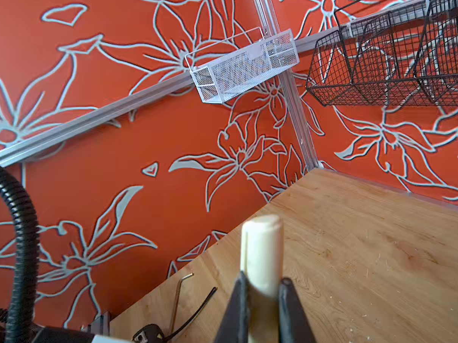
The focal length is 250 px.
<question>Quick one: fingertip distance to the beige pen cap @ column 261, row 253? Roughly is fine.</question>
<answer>approximately 2 centimetres</answer>
